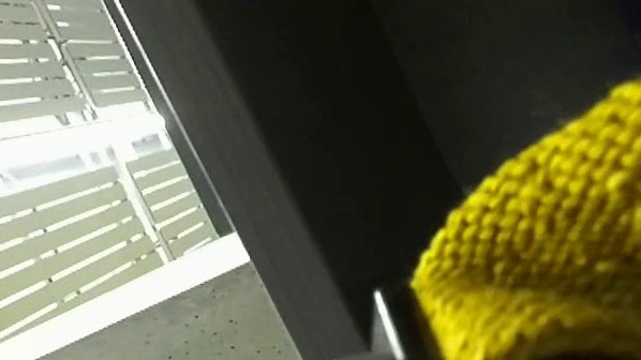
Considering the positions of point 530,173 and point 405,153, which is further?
point 405,153

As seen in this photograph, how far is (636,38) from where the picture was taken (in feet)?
1.737

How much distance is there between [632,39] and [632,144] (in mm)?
447

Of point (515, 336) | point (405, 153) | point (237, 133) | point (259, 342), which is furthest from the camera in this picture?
point (259, 342)

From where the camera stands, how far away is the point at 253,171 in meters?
0.263

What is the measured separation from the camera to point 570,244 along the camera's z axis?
13.5 cm

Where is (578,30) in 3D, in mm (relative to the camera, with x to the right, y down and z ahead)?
(175, -101, 560)

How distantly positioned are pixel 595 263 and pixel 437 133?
18.47 inches

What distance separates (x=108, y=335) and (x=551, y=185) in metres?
0.927

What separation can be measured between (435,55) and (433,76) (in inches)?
0.60

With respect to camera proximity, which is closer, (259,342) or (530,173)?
(530,173)

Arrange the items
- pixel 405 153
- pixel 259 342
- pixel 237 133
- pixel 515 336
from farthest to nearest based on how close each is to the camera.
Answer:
pixel 259 342, pixel 405 153, pixel 237 133, pixel 515 336

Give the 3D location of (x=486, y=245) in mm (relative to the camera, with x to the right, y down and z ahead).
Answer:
(30, 12, 143)

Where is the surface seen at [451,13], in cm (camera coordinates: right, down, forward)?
(9.2, -11.7, 57.8)

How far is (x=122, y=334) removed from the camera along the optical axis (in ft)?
3.223

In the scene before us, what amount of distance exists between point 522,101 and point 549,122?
0.96 inches

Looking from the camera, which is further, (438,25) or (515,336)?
(438,25)

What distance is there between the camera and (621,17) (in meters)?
0.546

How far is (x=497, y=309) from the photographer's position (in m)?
0.133

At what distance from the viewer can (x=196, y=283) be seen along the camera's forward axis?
37.58 inches

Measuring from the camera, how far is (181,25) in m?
0.259

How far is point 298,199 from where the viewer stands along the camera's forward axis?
0.267 m

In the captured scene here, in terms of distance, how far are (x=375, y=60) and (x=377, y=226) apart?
19.9 centimetres
